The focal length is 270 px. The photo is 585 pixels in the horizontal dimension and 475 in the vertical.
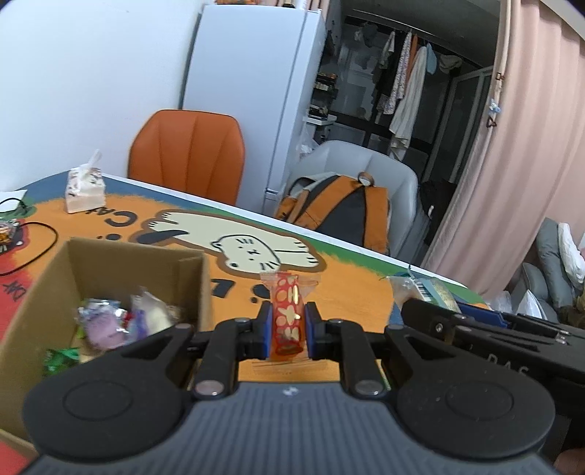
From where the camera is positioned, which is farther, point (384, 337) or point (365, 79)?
point (365, 79)

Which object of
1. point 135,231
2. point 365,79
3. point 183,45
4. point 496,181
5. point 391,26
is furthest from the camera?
point 365,79

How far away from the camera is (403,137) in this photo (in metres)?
2.231

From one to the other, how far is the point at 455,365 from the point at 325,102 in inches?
127.50

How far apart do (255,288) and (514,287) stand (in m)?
2.112

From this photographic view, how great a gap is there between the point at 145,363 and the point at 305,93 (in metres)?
1.238

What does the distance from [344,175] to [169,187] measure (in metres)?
0.701

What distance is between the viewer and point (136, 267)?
23.7 cm

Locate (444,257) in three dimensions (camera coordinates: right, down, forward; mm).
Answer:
(990, 88, 1544)

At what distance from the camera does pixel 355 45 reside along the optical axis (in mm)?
2552

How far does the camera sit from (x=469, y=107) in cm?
201.3

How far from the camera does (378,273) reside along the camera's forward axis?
1.619 feet

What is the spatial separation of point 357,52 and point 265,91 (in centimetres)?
256.2

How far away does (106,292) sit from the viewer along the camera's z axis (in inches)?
9.47

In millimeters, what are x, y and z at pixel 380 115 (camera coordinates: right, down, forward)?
(1058, -1503, 2817)

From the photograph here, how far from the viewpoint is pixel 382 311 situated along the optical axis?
1.297 feet

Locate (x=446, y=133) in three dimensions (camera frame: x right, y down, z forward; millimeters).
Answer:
(1804, -1273, 2578)

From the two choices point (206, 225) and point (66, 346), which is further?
point (206, 225)

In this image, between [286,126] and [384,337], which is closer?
[384,337]

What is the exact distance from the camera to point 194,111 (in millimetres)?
1026

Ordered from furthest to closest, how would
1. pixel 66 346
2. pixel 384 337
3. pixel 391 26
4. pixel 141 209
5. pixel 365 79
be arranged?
pixel 365 79
pixel 391 26
pixel 141 209
pixel 66 346
pixel 384 337

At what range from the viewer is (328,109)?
2.826 metres

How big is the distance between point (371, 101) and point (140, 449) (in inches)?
136.64
